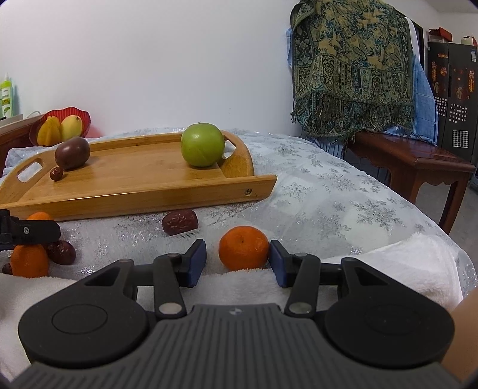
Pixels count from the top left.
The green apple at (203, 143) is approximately 2.2 in in width.
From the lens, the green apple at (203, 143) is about 10.5 in away.
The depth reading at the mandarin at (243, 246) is 5.2 in.
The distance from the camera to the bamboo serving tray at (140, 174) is 10.8 in.
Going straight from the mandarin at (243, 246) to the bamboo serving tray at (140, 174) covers 7.9 in.
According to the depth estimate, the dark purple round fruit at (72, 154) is 10.9 in from the camera.
